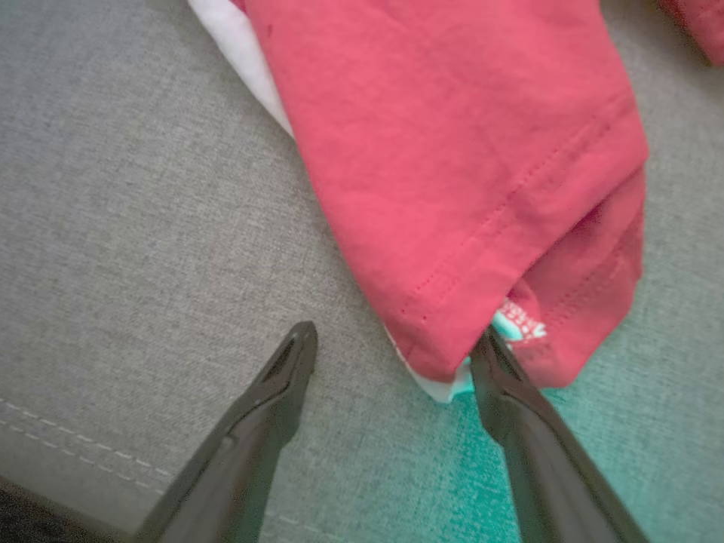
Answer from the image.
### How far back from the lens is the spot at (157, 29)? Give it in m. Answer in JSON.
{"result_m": 0.143}

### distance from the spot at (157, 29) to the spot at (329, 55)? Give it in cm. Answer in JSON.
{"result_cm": 7.1}

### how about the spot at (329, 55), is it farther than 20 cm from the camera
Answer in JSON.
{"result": false}

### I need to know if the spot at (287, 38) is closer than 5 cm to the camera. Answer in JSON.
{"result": false}

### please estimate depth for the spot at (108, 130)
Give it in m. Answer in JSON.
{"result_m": 0.133}

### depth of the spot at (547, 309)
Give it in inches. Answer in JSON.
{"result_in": 4.4}

